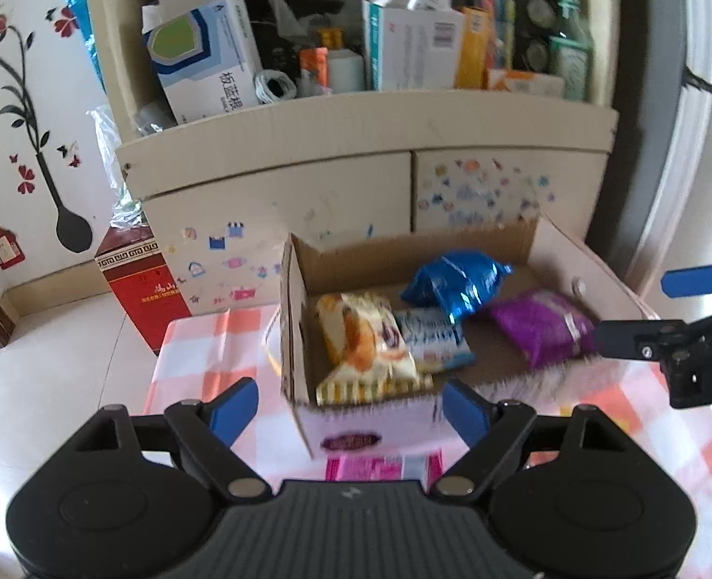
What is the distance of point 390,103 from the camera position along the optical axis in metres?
0.278

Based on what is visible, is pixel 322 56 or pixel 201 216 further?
pixel 201 216

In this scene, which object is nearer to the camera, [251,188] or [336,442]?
[336,442]

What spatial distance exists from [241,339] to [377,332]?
0.542 feet

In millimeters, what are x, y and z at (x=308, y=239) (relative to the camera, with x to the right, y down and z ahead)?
(-48, -50, 353)

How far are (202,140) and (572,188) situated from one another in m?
0.408

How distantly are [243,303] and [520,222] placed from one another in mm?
329

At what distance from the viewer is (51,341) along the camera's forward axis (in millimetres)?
746

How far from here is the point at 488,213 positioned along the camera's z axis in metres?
0.369

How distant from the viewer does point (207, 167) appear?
284 mm

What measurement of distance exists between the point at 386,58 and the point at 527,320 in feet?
0.830

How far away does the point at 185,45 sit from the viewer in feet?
0.743

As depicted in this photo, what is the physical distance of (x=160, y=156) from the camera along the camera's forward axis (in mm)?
266

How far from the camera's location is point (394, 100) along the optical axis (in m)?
0.276

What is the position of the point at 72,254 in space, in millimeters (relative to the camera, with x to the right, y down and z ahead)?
(-822, -109, 782)

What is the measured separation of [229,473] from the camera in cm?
6.3

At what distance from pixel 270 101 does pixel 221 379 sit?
25.5 centimetres

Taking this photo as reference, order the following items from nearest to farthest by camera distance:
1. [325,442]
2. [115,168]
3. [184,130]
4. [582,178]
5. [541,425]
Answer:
[541,425] → [325,442] → [184,130] → [582,178] → [115,168]

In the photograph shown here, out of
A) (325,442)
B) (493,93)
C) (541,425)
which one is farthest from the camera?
(493,93)

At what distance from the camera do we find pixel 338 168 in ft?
1.017

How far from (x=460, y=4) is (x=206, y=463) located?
43.6cm

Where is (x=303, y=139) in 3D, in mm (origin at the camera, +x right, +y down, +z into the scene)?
(-45, -130, 287)
